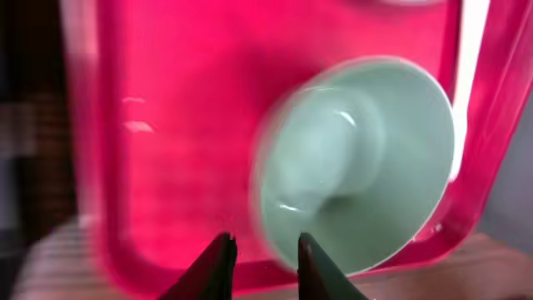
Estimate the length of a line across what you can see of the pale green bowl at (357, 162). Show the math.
Physical span ≈ 11.8 cm
Edges: (255, 166), (451, 166)
Span in the image = 451 - 255 = 196 px
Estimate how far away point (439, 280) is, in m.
0.276
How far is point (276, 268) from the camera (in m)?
0.192
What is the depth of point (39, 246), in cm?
14.4
